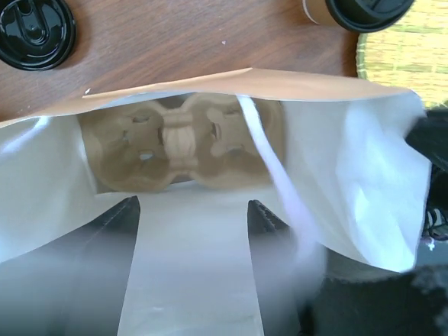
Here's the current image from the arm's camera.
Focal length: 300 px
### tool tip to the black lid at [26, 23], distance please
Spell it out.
thirty centimetres

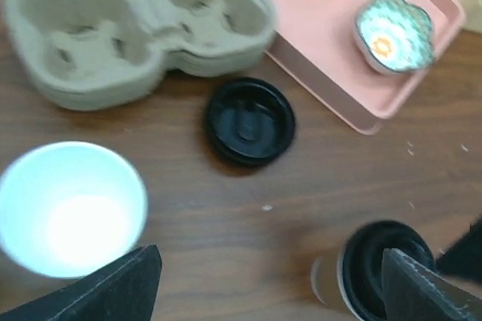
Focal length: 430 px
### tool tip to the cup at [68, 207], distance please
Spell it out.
eighteen centimetres

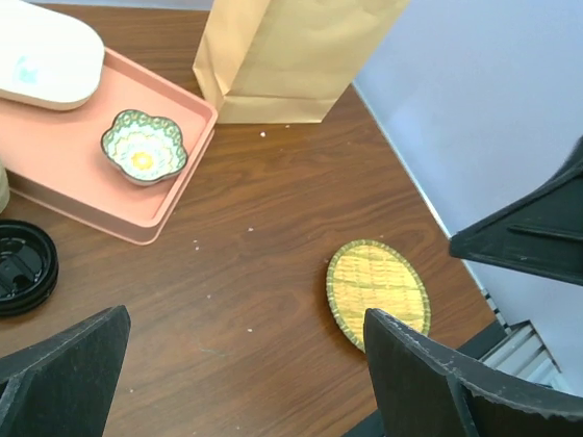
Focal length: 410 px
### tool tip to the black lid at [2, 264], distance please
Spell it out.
thirty-four centimetres

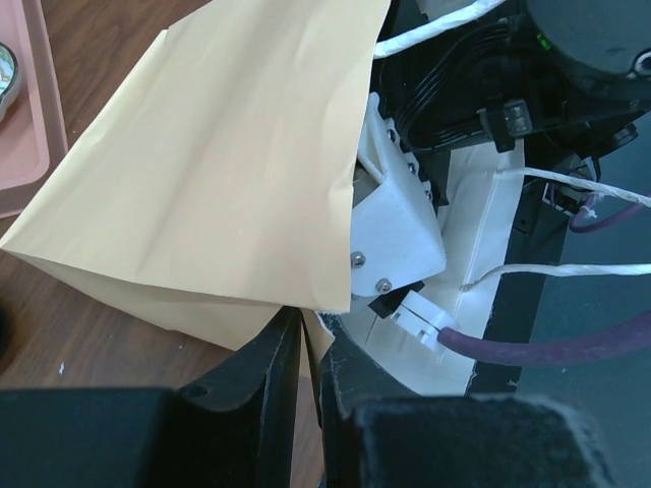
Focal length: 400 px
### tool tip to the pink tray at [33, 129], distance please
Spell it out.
thirty-three centimetres

